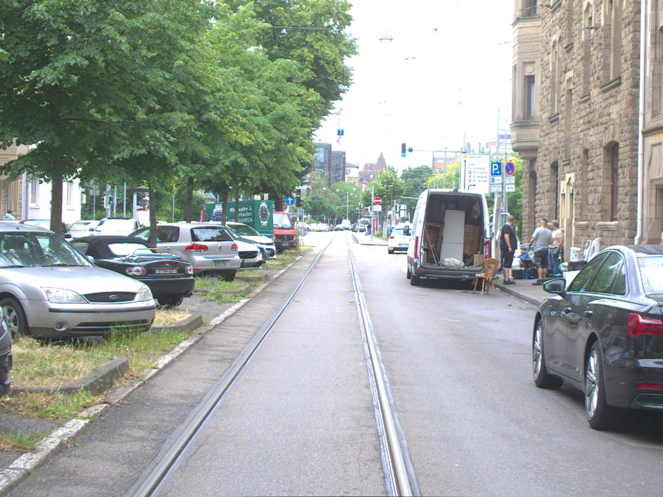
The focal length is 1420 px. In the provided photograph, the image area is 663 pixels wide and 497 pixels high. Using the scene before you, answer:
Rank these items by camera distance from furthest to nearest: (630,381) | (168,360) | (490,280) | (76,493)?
(490,280), (168,360), (630,381), (76,493)

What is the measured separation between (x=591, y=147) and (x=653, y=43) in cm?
817

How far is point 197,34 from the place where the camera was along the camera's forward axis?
21.3 m

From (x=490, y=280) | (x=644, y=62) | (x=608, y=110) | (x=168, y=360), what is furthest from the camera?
(x=608, y=110)

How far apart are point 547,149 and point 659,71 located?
18061 mm

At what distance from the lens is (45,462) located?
865cm

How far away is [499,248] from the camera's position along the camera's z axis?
36.2 m

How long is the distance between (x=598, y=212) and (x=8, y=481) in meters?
32.5

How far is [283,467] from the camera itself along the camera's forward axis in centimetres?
891

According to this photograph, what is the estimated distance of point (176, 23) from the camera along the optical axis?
19.8 m

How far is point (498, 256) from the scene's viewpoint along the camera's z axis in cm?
3629

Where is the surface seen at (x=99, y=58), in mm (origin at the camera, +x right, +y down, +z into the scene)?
(-3159, -2568, 19324)

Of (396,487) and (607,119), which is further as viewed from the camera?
(607,119)

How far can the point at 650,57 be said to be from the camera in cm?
3227

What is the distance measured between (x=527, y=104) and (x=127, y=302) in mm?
36575

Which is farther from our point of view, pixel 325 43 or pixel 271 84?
pixel 325 43

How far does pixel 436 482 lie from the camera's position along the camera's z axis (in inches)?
337

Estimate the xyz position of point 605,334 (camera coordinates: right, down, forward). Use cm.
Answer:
(210, 66, 1087)

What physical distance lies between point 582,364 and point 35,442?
13.8 ft

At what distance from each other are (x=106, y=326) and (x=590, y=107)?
86.3 feet

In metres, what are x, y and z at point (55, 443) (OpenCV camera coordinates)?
(-1.76, 1.24, 9.07)

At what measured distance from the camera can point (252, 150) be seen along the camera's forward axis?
37228 mm
